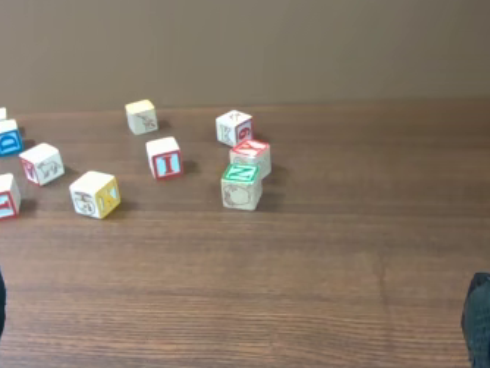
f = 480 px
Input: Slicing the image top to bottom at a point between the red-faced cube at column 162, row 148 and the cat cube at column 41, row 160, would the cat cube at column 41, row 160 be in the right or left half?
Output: left
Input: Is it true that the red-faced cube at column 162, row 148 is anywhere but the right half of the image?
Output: yes
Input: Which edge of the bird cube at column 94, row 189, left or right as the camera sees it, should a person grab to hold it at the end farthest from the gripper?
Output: left
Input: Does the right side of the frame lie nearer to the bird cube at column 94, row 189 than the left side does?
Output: no
